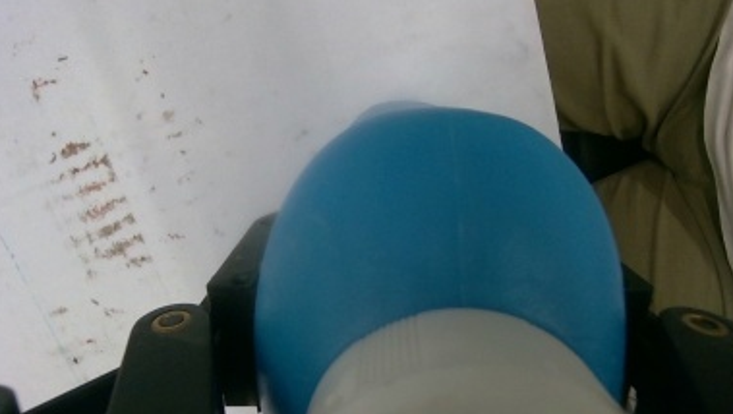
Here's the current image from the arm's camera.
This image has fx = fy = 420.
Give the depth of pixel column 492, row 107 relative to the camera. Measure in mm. It's 204 mm away.
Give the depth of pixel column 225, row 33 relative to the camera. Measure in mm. It's 200 mm away.
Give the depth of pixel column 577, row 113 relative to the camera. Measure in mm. It's 366 mm away.
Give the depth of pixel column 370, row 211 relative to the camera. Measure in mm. It's 73 mm away.
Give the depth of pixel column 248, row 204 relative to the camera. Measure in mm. It's 218 mm away.
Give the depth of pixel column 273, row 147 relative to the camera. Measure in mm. It's 211 mm away.
